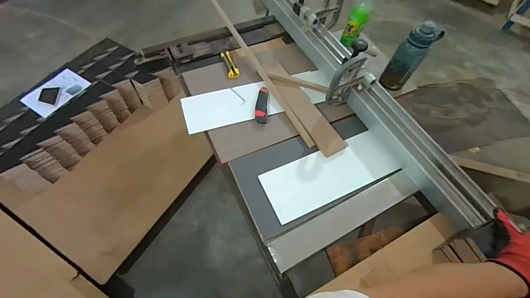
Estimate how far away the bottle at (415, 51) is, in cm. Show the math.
Edges: (435, 22), (383, 87)
Actual size across the line of sight ≈ 27.1 cm
Size in the image = √((435 − 383)² + (87 − 22)²) = 83 px
Focal length ≈ 260 px
Depth = focal length × actual size ÷ size in the image = 260 × 27.1 ÷ 83 = 84.9 cm
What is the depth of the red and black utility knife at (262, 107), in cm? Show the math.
Edges: (263, 87), (261, 124)
Actual size across the line of sight ≈ 12.3 cm
Size in the image = √((263 − 261)² + (124 − 87)²) = 37 px
Depth = focal length × actual size ÷ size in the image = 260 × 12.3 ÷ 37 = 86.4 cm
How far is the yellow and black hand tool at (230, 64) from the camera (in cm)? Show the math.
Edges: (225, 51), (235, 78)
Actual size across the line of sight ≈ 10.4 cm
Size in the image = √((235 − 225)² + (78 − 51)²) = 29 px
Depth = focal length × actual size ÷ size in the image = 260 × 10.4 ÷ 29 = 93.2 cm
